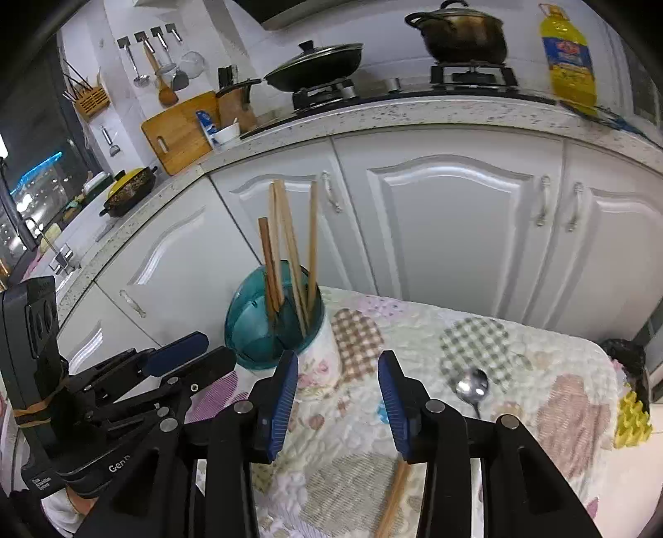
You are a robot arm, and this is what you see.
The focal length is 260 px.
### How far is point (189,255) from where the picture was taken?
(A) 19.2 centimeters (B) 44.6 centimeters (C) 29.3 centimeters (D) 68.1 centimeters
(D) 68.1 centimeters

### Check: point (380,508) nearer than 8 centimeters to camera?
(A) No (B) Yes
(A) No

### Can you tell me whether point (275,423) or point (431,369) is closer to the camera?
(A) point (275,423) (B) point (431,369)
(A) point (275,423)

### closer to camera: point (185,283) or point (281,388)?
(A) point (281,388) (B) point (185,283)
(A) point (281,388)

